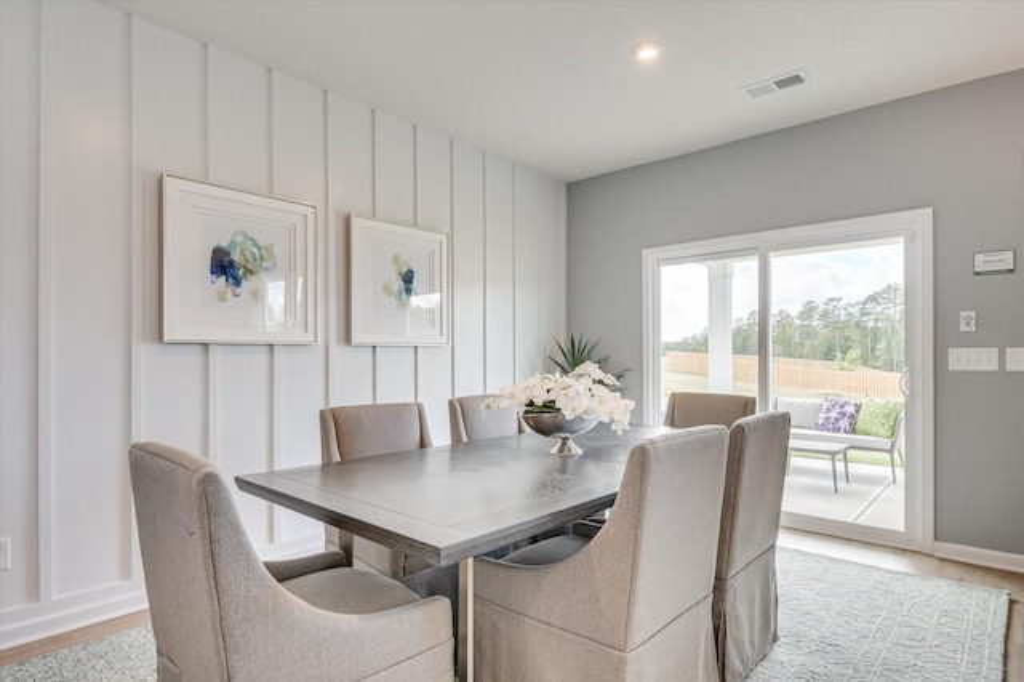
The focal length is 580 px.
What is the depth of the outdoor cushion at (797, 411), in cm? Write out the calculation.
Endpoints: (774, 406), (822, 409)
True size ≈ 31.4 cm
Apparent size = √((822 - 774)² + (409 - 406)²) = 48 px
Depth = focal length · true size / apparent size = 580 · 31.4 / 48 = 379.4 cm
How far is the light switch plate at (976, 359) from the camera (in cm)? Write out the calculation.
Endpoints: (947, 359), (999, 359)
True size ≈ 28.2 cm
Apparent size = 999 - 947 = 52 px
Depth = focal length · true size / apparent size = 580 · 28.2 / 52 = 314.5 cm
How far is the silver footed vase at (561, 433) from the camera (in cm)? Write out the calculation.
Endpoints: (521, 415), (593, 428)
True size ≈ 28.7 cm
Apparent size = √((593 - 521)² + (428 - 415)²) = 73 px
Depth = focal length · true size / apparent size = 580 · 28.7 / 73 = 228.0 cm
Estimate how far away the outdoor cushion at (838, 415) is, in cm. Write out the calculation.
Endpoints: (819, 411), (857, 420)
True size ≈ 24.5 cm
Apparent size = √((857 - 819)² + (420 - 411)²) = 39 px
Depth = focal length · true size / apparent size = 580 · 24.5 / 39 = 364.4 cm
